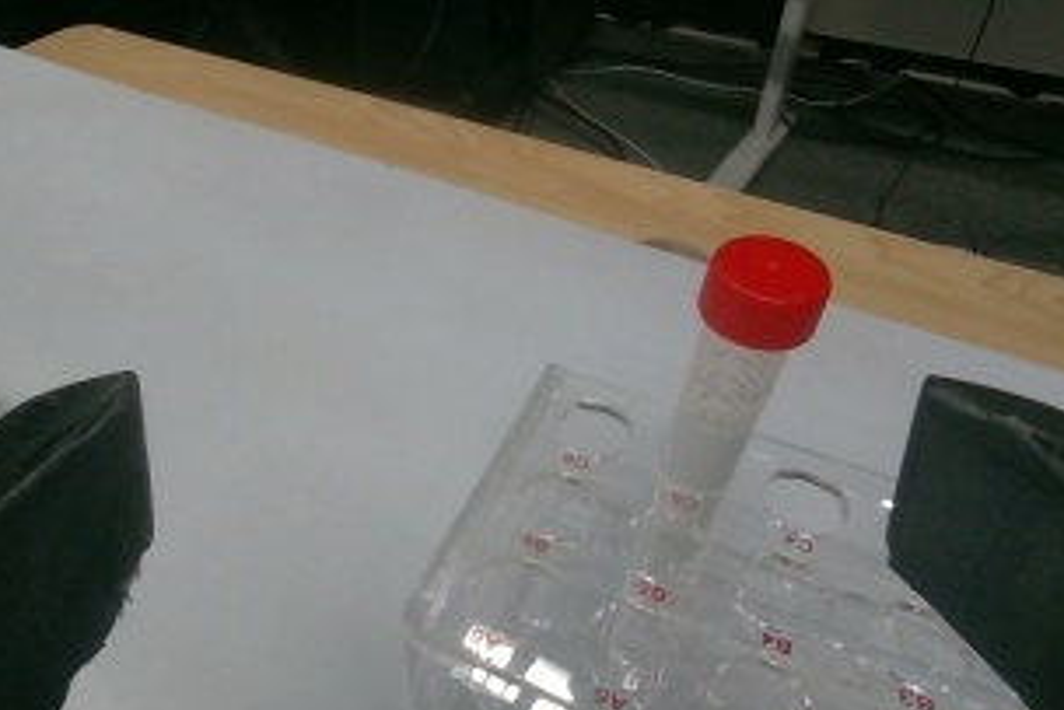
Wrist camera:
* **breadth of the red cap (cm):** 2
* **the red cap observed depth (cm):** 13
